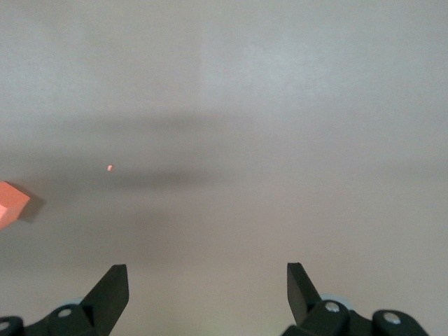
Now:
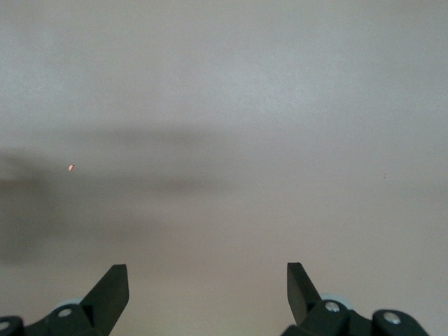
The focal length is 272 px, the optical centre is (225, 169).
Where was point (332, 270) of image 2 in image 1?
[387, 262]
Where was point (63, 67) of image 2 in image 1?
[96, 62]
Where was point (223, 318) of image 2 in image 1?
[272, 314]
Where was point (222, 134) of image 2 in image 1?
[268, 124]
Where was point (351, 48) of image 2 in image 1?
[413, 17]
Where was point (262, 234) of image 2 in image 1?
[312, 227]
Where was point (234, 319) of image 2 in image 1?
[283, 315]
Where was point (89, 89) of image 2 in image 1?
[124, 84]
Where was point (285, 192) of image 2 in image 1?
[337, 182]
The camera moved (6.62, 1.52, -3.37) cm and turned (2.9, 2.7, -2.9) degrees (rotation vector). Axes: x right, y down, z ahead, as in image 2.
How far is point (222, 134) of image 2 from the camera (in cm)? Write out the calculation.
Match in image 1: (268, 124)
Lens distortion: small
With the camera's turn undone = (268, 124) rotated by (-2.9, -2.7, 2.9) degrees = (257, 140)
Shift in x = 257 - 222 = 35 px
Pixels from centre = 257 - 225 = 32 px
Depth = (focal length * move right - pixels from centre * move ahead) / shift = (272 * 6.62 - 32 * (-3.37)) / 35 = (1800.64 - (-107.84)) / 35 = 1908.48 / 35 = 54.5 cm
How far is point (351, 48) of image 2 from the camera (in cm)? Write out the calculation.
Match in image 1: (413, 17)
Lens distortion: small
With the camera's turn undone = (413, 17) rotated by (-2.9, -2.7, 2.9) degrees = (397, 48)
Shift in x = 397 - 351 = 46 px
Pixels from centre = 397 - 225 = 172 px
Depth = (focal length * move right - pixels from centre * move ahead) / shift = (272 * 6.62 - 172 * (-3.37)) / 46 = (1800.64 - (-579.64)) / 46 = 2380.28 / 46 = 51.7 cm
